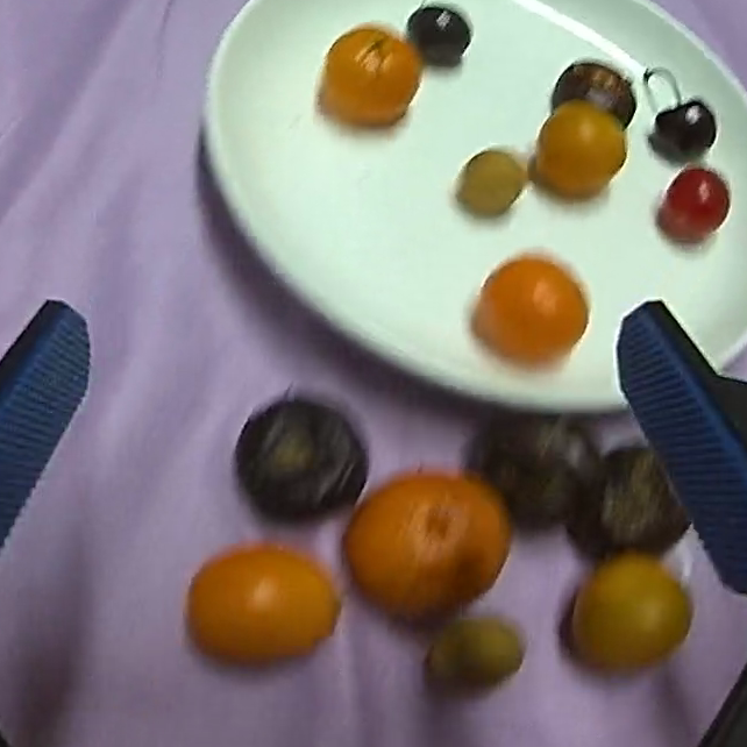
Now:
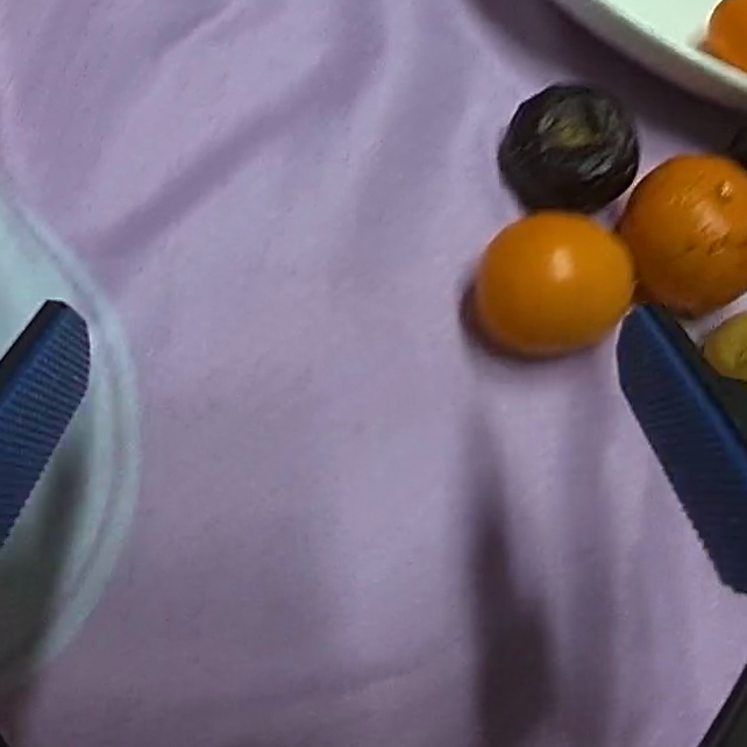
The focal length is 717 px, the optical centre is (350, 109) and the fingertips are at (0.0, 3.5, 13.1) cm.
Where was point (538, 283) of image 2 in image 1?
[238, 613]
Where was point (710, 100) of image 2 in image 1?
[461, 396]
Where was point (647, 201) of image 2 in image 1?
[365, 527]
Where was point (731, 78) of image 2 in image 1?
[478, 382]
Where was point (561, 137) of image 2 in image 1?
[284, 456]
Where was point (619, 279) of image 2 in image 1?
[324, 606]
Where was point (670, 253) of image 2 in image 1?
[384, 578]
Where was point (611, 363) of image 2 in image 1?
[333, 663]
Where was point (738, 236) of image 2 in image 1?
[452, 564]
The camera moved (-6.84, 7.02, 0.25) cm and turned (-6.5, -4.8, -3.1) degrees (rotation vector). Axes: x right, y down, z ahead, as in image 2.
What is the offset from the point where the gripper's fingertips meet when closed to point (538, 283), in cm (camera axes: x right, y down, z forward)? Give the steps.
Match in image 1: (238, 613)
Lens distortion: too large to triangulate
Estimated depth ≈ 15.9 cm
Right of the camera ≈ 4.3 cm
Down from the camera ≈ 4.0 cm
Offset = (right, down, depth) - fingertips = (4.3, 4.0, 15.9) - (0.0, 3.5, 13.1) = (4.3, 0.5, 2.8) cm
Is that point where the fingertips would close? no
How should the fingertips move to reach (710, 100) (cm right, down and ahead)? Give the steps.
Match in image 1: (461, 396)
Lens distortion: too large to triangulate
Estimated depth ≈ 21.7 cm
Right of the camera ≈ 11.9 cm
Down from the camera ≈ -0.3 cm
Offset = (right, down, depth) - fingertips = (11.9, -0.3, 21.7) - (0.0, 3.5, 13.1) = (11.9, -3.8, 8.6) cm
Is that point where the fingertips would close? no
